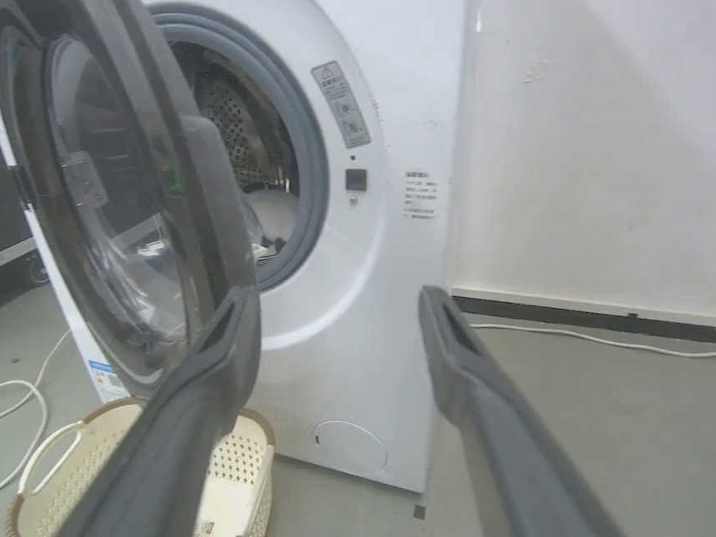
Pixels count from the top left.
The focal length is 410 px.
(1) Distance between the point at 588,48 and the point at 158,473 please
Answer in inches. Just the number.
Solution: 36.0
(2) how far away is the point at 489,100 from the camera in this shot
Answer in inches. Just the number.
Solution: 32.2
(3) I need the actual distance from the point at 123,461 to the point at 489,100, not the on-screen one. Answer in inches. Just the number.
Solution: 35.0
